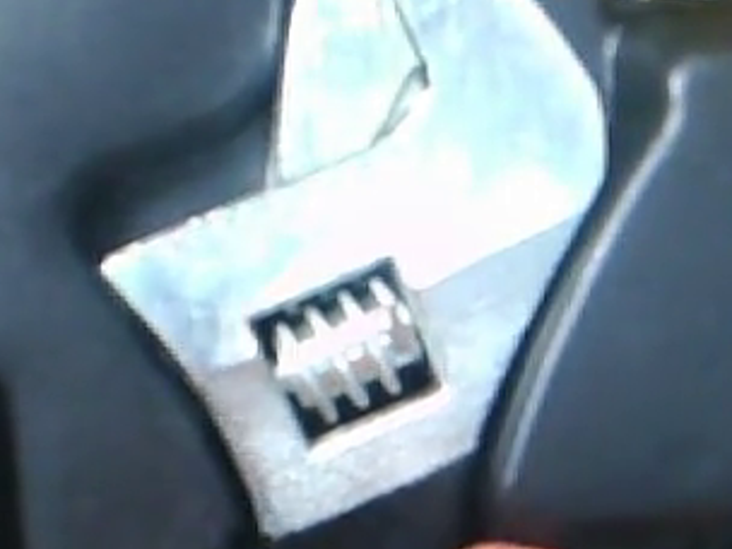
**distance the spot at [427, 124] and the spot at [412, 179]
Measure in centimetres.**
around 0.6 cm

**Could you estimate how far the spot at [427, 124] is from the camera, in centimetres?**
around 11.7 cm

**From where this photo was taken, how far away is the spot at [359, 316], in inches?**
around 4.7 in

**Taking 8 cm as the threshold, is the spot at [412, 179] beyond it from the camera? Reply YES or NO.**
YES

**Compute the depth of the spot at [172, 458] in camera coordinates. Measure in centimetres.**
around 12.0 cm

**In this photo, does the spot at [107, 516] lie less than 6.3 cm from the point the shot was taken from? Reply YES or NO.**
NO

